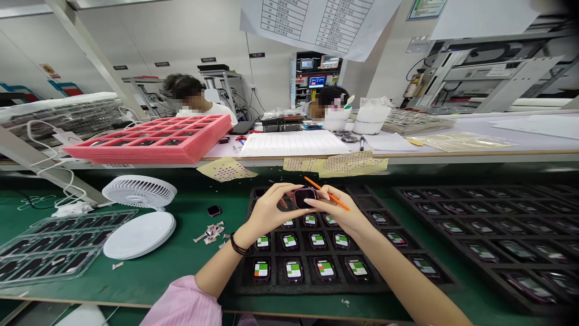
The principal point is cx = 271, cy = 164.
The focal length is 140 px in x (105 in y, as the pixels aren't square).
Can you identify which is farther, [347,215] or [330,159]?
[330,159]

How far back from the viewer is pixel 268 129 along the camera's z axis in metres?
0.668

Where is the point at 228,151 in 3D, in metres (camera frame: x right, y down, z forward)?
(-0.131, -0.052, 0.439)

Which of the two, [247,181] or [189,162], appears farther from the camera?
[247,181]

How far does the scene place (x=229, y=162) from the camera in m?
0.425

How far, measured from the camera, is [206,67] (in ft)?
6.010

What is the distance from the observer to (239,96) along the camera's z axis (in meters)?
3.006

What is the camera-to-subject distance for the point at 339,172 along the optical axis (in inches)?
17.22

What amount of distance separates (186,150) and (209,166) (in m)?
0.120

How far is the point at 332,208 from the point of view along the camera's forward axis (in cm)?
24.0

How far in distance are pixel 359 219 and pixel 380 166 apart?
0.260m

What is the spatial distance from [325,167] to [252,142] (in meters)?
0.250

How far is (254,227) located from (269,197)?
7.3 centimetres

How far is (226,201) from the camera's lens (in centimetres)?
55.4

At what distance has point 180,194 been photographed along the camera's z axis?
0.647 metres

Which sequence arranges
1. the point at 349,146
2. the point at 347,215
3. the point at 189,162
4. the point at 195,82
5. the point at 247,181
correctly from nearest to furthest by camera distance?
the point at 347,215 < the point at 189,162 < the point at 349,146 < the point at 247,181 < the point at 195,82

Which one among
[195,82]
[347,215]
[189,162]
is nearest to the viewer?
[347,215]

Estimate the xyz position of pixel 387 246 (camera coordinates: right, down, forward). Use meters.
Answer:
(0.185, 0.174, 0.228)

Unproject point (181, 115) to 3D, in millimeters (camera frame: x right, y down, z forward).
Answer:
(-752, -543, 1203)

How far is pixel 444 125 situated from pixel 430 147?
0.838ft

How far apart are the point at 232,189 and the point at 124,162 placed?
0.369 meters

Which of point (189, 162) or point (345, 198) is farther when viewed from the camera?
point (189, 162)

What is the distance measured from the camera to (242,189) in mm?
619
